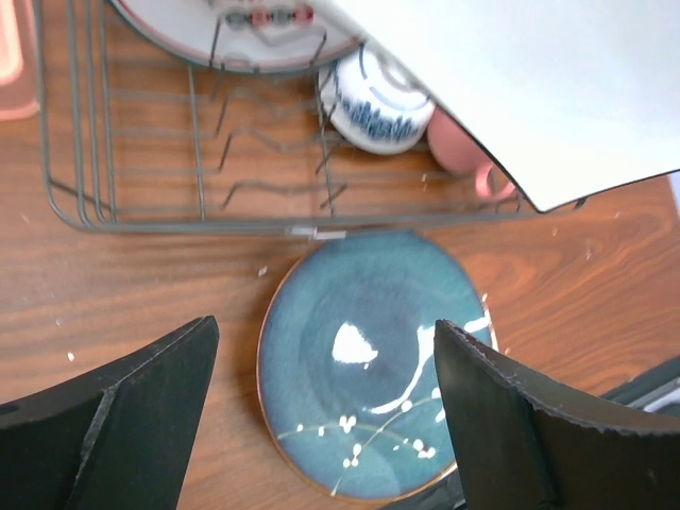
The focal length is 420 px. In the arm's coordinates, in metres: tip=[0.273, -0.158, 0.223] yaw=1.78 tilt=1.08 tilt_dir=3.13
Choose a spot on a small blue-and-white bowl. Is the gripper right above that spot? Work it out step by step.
Small blue-and-white bowl: at (374, 106)
Going straight down, the gripper lands at: (237, 334)
Gap right in the picture ≈ 0.095 m
Gap up in the picture ≈ 0.189 m
Picture right, in the arm's axes = (cos(yaw), sin(yaw)) = (cos(1.78), sin(1.78)) = (-0.208, 0.978)
Picture up, in the arm's axes = (-sin(yaw), cos(yaw)) = (-0.978, -0.208)
Move = gap right * picture right + gap up * picture up = 0.095 * (-0.208, 0.978) + 0.189 * (-0.978, -0.208) = (-0.205, 0.054) m
New position = tip + move = (0.273, -0.158) + (-0.205, 0.054) = (0.068, -0.104) m
Distance to move = sqrt((-0.205)^2 + 0.054^2) = 0.212 m
Lined up (within 0.02 m)? 0.212 >= 0.02, so no
